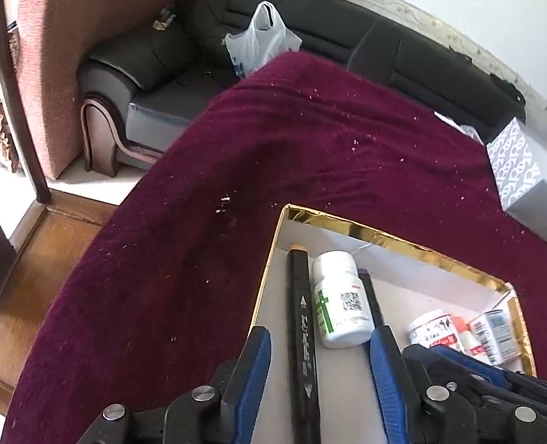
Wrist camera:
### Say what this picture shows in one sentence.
A gripper reaches over a white box with a gold rim that holds a few small items, on a surface covered with dark red cloth.

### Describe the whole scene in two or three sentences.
A surface covered in dark purplish-red cloth fills much of the view, with an open white and gold container holding a dark stick-like item, a white bottle and other small things. Black gripper parts with blue pads come in from the bottom edge. Behind the cloth there is black seating with a plastic bag on it, and part of a wooden frame shows on the left.

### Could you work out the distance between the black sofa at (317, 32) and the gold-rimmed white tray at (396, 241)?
1270 mm

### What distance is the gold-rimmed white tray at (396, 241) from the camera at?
212 mm

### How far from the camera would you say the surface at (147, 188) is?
223 mm

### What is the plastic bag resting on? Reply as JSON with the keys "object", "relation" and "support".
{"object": "plastic bag", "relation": "on", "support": "black sofa"}

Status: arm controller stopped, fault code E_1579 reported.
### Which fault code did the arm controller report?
Fault code E_1579.

